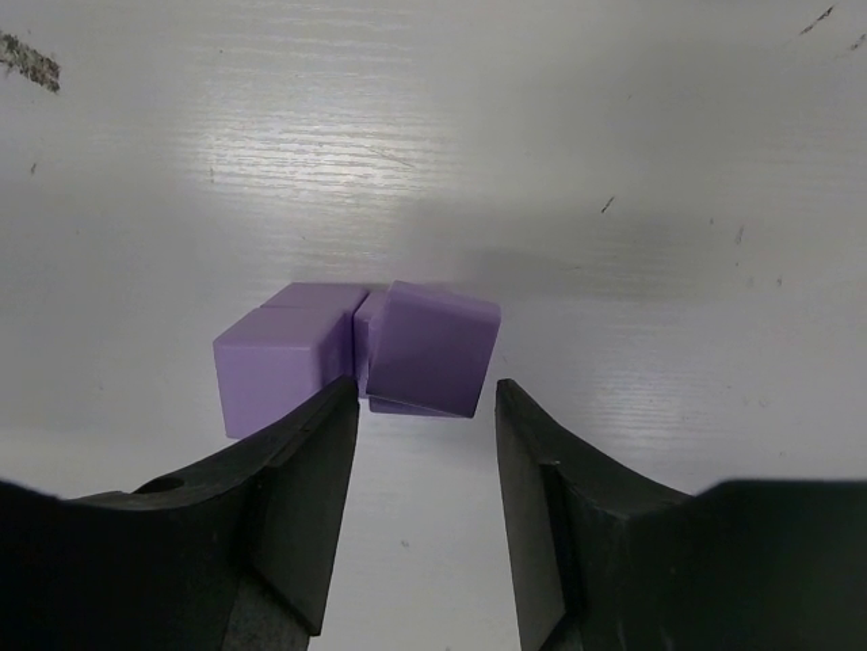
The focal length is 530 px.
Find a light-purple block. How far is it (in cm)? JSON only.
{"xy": [435, 332], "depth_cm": 13.5}
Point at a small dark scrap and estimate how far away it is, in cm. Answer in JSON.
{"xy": [44, 68], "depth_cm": 17.7}
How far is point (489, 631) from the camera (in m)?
0.241
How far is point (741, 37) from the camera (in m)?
0.163
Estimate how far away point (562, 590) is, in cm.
6.7
